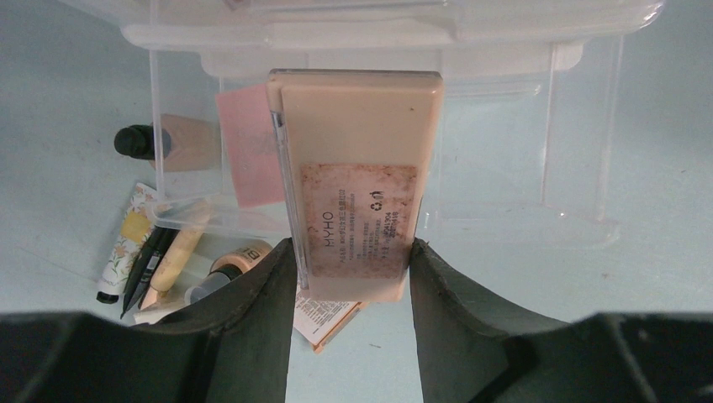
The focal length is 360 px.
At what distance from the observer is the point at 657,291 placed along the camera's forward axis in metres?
0.28

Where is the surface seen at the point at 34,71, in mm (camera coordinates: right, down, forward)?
(-304, -123, 336)

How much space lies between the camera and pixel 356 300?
158 millimetres

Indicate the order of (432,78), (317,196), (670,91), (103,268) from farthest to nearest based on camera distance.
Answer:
(103,268), (670,91), (317,196), (432,78)

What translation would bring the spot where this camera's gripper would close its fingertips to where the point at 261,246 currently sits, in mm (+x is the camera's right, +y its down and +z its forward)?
(-81, 20, 162)

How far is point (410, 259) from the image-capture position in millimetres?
136

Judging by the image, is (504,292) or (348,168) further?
(504,292)

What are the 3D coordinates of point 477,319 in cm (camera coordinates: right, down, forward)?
(2.3, 2.2, 6.9)

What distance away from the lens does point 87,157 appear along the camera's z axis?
1.112 ft

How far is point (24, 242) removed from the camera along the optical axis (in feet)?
1.19

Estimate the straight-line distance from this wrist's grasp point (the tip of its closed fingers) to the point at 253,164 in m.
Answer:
0.10

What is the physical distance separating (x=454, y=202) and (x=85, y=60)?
0.35 metres

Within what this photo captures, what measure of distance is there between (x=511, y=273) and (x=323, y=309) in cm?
15.9

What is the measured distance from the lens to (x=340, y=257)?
0.14 meters

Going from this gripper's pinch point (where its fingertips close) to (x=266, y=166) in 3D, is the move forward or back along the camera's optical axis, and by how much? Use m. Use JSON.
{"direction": "forward", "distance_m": 0.072}

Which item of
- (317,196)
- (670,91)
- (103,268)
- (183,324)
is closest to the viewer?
(183,324)

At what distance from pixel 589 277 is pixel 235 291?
0.958ft

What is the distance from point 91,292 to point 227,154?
257 millimetres

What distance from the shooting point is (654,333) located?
0.03 m

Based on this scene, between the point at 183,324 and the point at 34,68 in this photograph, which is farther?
the point at 34,68

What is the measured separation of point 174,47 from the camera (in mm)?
170

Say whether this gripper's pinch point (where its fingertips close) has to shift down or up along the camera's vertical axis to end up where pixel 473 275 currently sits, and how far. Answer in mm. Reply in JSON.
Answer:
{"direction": "down", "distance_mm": 42}

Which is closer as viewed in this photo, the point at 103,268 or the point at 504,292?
the point at 504,292

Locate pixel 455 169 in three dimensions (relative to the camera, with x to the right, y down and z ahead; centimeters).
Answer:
(7.8, -2.7, 28.9)

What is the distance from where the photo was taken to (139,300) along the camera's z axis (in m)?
0.34

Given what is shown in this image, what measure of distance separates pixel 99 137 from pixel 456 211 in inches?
13.02

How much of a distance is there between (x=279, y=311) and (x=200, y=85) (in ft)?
0.90
